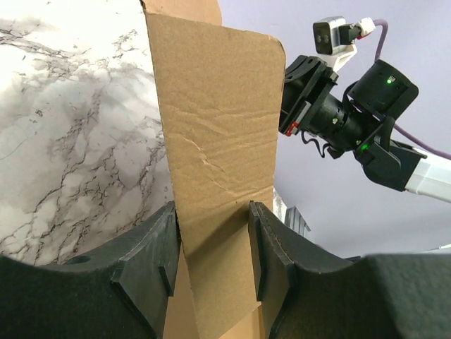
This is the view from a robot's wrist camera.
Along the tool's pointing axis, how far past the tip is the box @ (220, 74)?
2.2 centimeters
